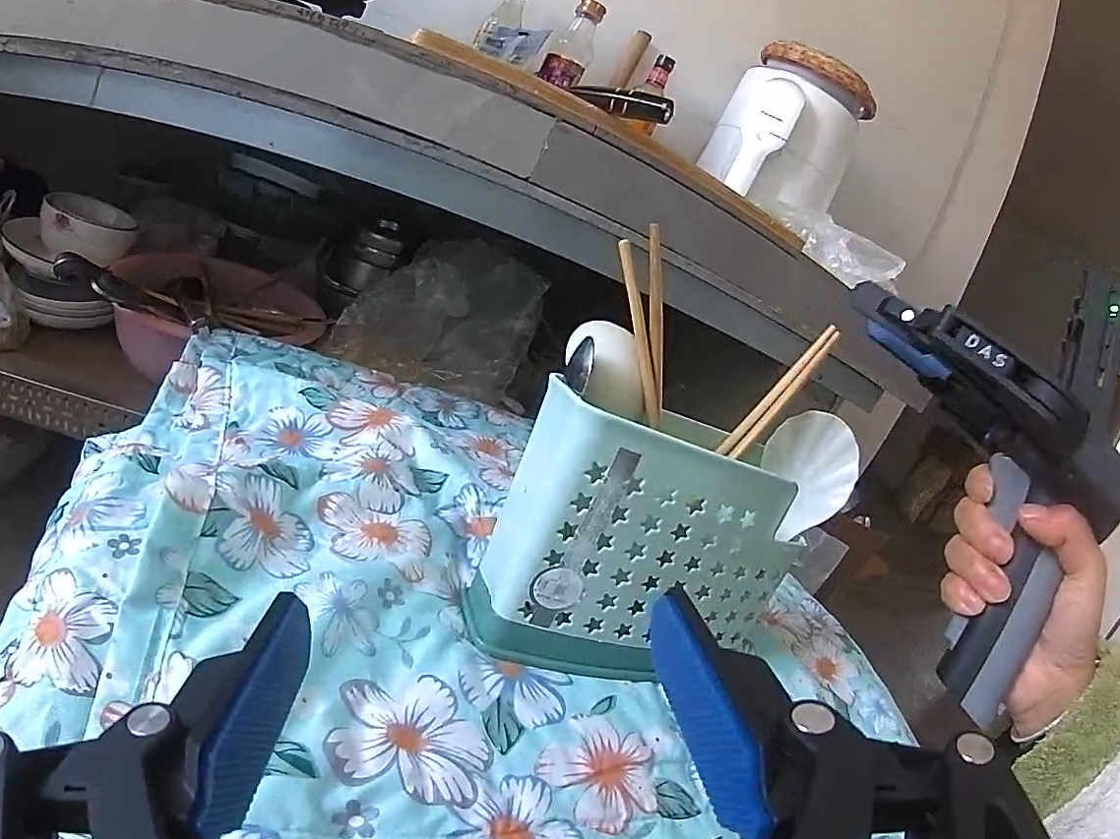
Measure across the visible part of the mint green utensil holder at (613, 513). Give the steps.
Physical size ≈ 15.5 cm
Edges: (592, 674), (694, 421)
Size in pixels = √((694 − 592)² + (674 − 421)²) = 273 px
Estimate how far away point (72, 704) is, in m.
0.182
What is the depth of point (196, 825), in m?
0.060
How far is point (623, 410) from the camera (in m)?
0.307
